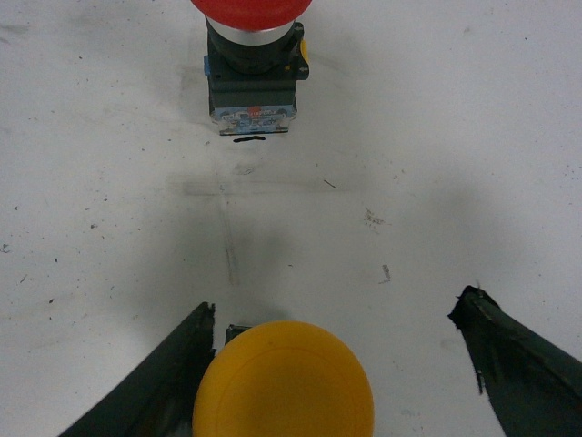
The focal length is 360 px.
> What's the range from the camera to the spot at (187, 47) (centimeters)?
Approx. 17.5 cm.
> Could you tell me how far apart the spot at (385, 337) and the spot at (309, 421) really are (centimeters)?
Approx. 9.0 cm.
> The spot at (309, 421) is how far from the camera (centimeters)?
Approx. 7.2 cm.
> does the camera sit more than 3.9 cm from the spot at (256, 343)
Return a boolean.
True
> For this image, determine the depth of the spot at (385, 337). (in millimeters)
Approx. 153 mm.
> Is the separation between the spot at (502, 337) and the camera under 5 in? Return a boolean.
True
